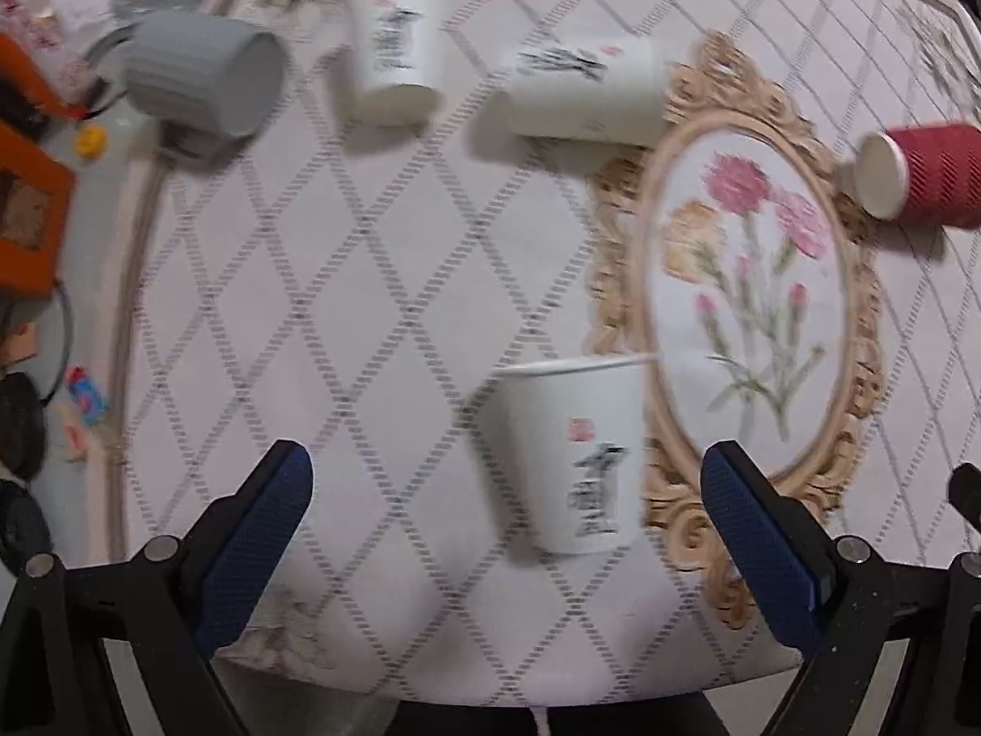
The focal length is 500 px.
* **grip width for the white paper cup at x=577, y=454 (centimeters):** 6
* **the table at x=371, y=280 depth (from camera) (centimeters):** 28
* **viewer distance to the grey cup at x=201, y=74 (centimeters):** 24
